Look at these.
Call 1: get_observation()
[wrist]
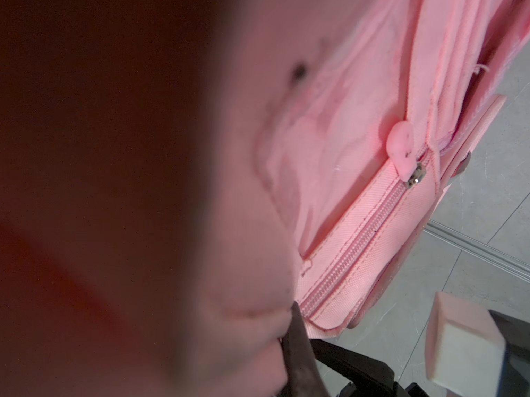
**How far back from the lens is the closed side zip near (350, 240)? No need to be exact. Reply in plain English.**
About 5 inches.

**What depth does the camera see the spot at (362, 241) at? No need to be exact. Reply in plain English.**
Estimated at 5 inches.

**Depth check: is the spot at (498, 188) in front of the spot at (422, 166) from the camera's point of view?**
no

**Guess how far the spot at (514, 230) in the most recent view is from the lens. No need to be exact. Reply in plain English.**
The spot at (514, 230) in the most recent view sits about 24 inches away.

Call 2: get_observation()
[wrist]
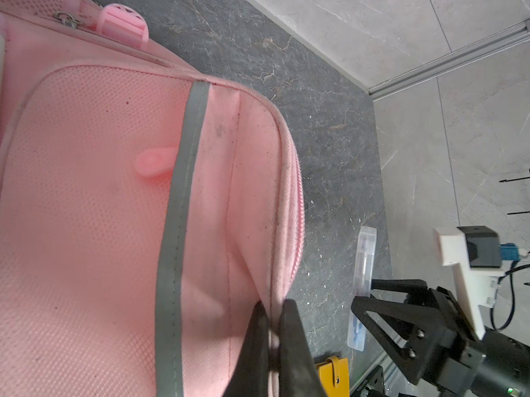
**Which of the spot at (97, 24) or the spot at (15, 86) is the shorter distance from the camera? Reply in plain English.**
Going with the spot at (15, 86).

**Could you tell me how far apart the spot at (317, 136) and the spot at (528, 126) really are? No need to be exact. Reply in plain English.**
Close to 21 inches.

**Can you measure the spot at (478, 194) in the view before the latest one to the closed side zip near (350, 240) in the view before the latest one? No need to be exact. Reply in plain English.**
They're about 28 inches apart.

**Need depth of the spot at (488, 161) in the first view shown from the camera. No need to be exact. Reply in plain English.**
I'd say 20 inches.

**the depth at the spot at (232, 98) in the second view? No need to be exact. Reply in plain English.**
Its depth is about 5 inches.

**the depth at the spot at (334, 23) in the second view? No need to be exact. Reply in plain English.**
Estimated at 20 inches.

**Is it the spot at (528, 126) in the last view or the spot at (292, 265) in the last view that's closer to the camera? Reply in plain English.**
It's the spot at (292, 265) in the last view.

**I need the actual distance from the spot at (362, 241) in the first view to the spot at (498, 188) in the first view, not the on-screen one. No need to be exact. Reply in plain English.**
Approximately 26 inches.

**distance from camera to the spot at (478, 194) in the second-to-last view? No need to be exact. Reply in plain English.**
24 inches or so.

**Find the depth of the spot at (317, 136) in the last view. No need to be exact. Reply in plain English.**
Somewhere near 20 inches.

